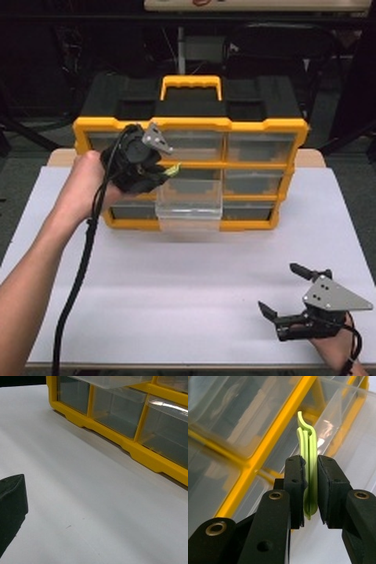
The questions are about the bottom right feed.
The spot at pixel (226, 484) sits 16.0 centimetres from the camera.
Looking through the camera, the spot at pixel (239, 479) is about 15.8 centimetres away.
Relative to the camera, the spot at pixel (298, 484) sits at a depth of 7.9 centimetres.
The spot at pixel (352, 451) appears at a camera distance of 34.1 centimetres.
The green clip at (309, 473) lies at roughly 10.1 centimetres from the camera.
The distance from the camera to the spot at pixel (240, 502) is 16.6 centimetres.
